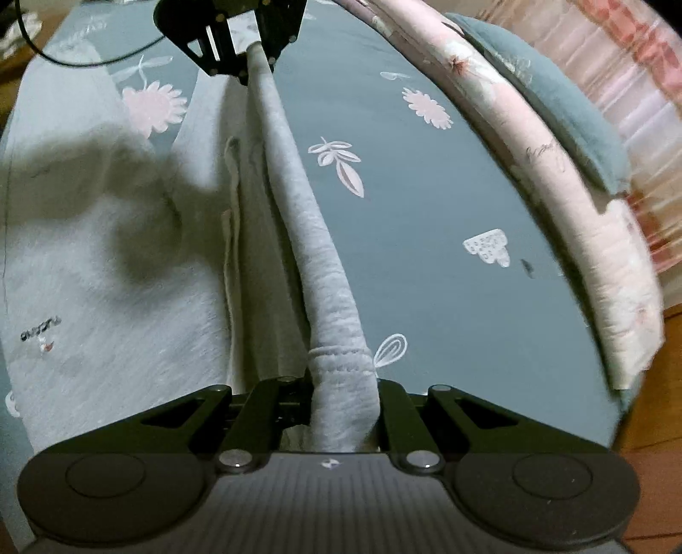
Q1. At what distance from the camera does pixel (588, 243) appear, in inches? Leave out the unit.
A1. 20.9

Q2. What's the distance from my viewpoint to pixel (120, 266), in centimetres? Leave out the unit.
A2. 24.5

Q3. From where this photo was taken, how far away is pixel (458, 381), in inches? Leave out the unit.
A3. 13.4

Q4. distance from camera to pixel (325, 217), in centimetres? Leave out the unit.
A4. 36.8

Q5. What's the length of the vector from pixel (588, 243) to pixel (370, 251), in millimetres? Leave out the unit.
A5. 560

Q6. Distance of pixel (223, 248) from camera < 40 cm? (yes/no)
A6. yes

